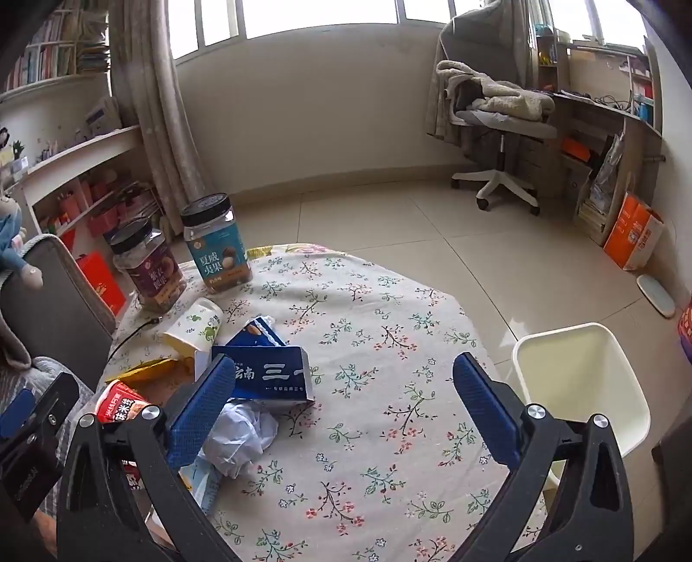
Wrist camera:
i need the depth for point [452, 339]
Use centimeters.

32.8 centimeters

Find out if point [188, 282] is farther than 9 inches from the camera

yes

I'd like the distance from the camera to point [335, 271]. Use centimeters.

48.5 centimeters

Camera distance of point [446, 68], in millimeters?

1001 millimeters

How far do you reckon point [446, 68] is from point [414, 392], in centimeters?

152.4 centimeters

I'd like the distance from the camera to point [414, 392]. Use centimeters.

27.8 centimeters

